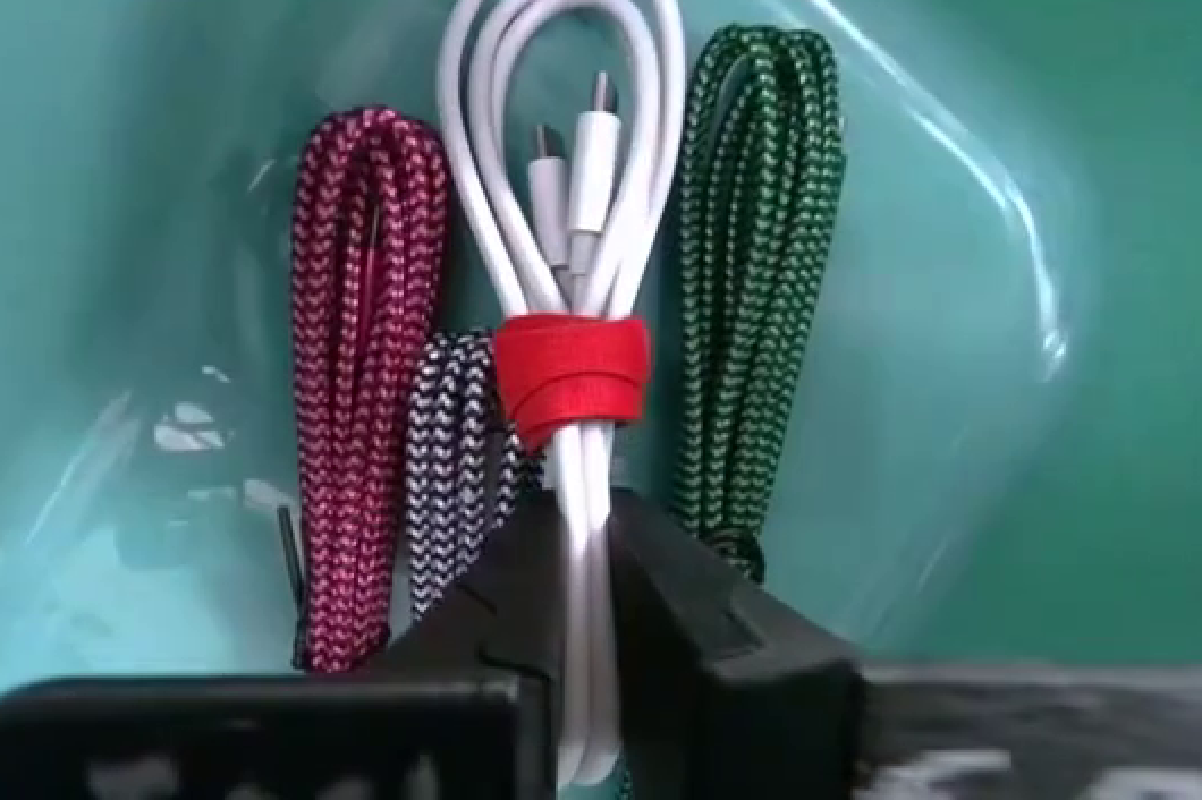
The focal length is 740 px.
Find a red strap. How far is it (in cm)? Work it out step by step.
Location: (574, 368)
Edge pixels: (500, 388), (649, 358)
Size in pixels = √((649 − 500)² + (388 − 358)²) = 152 px
Actual size ≈ 2.1 cm
Depth = focal length × actual size ÷ size in pixels = 740 × 2.1 ÷ 152 = 10.2 cm
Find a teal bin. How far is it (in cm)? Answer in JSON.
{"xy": [39, 132], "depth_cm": 11.2}
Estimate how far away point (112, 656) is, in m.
0.128
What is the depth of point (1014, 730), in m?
0.035
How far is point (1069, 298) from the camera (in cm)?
14.4
